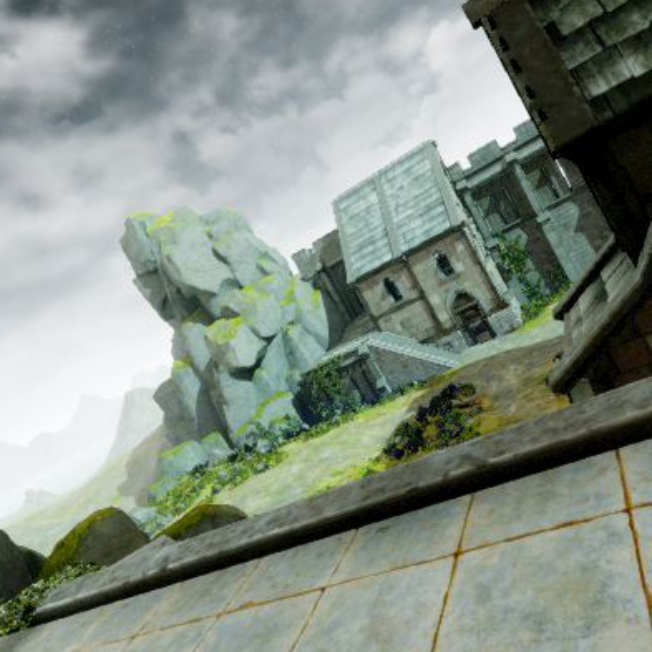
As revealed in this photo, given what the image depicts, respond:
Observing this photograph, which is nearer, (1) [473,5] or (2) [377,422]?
(1) [473,5]

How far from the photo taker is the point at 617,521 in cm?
350

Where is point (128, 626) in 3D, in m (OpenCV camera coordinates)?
(-2.19, 3.34, 6.46)

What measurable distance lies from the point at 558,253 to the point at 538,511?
33501 mm

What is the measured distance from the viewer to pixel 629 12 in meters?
7.58

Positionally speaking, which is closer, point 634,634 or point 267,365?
point 634,634

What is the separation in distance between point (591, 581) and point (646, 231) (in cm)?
677

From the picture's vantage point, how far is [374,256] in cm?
3554

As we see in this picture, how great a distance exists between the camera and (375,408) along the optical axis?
32.8m

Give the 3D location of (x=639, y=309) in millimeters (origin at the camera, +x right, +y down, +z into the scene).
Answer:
(4665, -262, 7591)

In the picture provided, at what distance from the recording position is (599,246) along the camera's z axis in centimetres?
3318

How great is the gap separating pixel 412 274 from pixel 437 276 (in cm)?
164

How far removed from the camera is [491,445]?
4.98 metres

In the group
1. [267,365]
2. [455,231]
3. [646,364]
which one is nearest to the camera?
[646,364]

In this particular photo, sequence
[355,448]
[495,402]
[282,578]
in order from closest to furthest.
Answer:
[282,578] < [495,402] < [355,448]

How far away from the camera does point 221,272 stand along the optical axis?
1645 inches

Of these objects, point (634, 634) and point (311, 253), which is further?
point (311, 253)

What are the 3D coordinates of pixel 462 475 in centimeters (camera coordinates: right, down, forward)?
(123, 131, 481)

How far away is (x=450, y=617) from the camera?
359 centimetres

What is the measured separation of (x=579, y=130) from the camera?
7660mm

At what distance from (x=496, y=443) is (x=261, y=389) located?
114 feet

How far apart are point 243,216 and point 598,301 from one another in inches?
1498

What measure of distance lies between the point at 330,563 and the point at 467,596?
5.81ft
